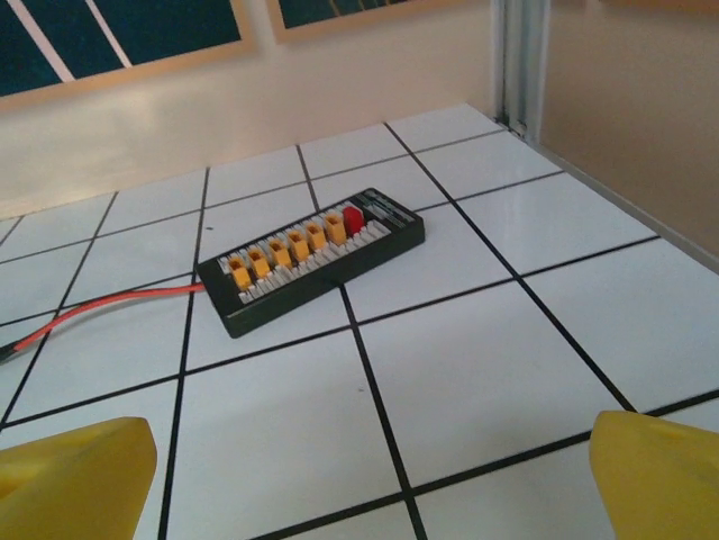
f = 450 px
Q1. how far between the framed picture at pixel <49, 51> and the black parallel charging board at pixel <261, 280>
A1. Between the framed picture at pixel <49, 51> and the black parallel charging board at pixel <261, 280>, the distance is 322 millimetres.

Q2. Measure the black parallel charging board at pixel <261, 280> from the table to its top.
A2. As it sits, the black parallel charging board at pixel <261, 280> is 26 millimetres tall.

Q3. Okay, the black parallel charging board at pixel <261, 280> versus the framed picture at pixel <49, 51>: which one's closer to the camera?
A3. Of the black parallel charging board at pixel <261, 280> and the framed picture at pixel <49, 51>, the one in front from the camera's view is the black parallel charging board.

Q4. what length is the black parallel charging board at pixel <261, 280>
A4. The actual length of the black parallel charging board at pixel <261, 280> is close to 142 millimetres.

